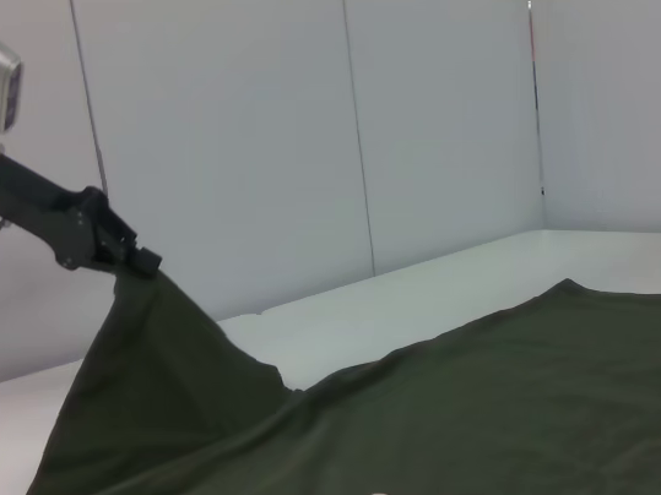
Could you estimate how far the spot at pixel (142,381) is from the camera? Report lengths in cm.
approximately 53.9 cm
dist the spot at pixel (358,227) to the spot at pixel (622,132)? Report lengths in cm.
approximately 44.6 cm
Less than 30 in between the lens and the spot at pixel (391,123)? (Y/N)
N
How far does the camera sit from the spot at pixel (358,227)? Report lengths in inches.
approximately 43.7 in
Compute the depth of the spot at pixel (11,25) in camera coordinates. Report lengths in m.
approximately 0.806 m
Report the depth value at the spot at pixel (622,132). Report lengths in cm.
approximately 116.7 cm
